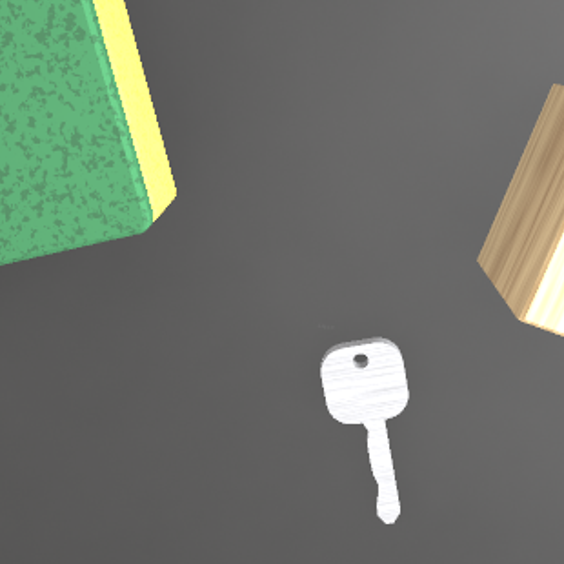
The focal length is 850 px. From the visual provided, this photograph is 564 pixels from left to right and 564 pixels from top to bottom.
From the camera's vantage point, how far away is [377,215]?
0.21m

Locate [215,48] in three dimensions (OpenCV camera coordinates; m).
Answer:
(-0.016, -0.055, 0.197)

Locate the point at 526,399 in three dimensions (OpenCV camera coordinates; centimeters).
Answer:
(6.4, 3.0, 21.9)

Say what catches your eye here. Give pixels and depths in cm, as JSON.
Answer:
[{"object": "key", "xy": [368, 404], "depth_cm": 21.7}]

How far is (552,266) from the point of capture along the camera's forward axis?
161 mm

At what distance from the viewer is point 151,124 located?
194mm

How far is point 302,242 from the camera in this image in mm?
209

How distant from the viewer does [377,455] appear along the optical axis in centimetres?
22.1

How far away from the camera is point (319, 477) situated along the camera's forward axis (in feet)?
0.75

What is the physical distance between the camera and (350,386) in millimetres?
216

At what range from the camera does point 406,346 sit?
0.22m
